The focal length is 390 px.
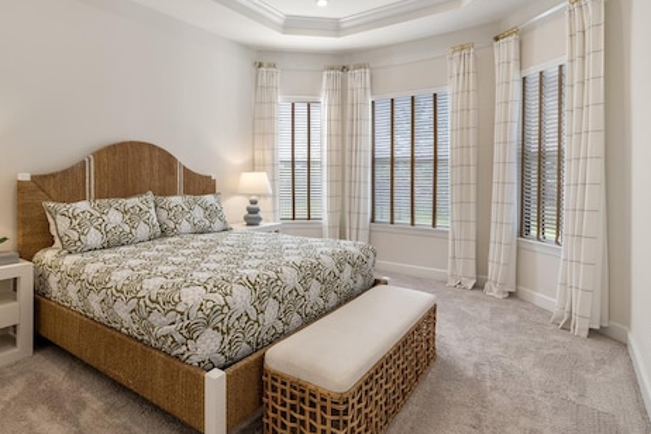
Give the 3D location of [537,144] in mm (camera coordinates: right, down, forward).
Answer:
(2014, -718, 3973)

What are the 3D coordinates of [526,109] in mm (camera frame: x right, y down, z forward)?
(1969, -1090, 4060)

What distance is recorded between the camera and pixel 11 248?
8.96 feet

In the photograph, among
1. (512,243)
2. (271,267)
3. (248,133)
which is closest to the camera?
(271,267)

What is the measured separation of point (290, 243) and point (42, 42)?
98.8 inches

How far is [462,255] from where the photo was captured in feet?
14.9

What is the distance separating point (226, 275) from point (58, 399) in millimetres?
1170

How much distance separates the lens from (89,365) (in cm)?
241

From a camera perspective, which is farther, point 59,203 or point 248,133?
point 248,133

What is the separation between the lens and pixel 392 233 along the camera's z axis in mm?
5162

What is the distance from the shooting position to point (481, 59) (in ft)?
14.2

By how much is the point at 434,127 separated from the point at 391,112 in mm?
597

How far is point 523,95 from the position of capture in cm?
408

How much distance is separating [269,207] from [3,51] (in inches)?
123

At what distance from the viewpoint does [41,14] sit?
2726 mm

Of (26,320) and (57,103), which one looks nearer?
(26,320)

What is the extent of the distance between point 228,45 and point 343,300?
344 centimetres

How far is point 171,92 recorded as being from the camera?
3.86m

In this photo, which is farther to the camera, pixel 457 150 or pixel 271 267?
pixel 457 150

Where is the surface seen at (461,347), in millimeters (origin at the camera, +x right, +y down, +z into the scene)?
(951, 919, 3027)

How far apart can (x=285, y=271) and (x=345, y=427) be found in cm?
80

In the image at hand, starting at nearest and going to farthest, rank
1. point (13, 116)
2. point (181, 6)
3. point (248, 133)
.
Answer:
point (13, 116)
point (181, 6)
point (248, 133)

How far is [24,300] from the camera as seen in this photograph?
8.01ft
